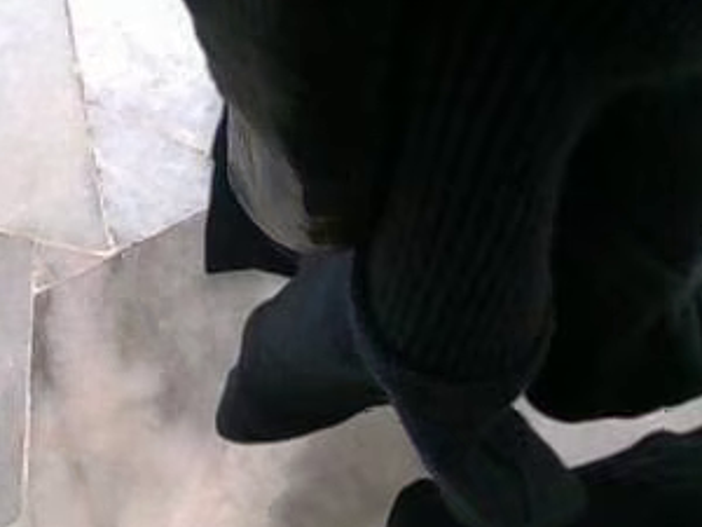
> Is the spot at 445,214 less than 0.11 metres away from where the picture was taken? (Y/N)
Y
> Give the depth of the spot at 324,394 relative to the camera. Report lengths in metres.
0.158 metres
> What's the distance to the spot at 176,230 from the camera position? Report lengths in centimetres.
62.3 centimetres
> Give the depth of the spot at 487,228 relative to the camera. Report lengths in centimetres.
6.7 centimetres
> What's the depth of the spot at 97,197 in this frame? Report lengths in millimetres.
629 millimetres
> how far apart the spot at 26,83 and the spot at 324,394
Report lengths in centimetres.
54.2 centimetres
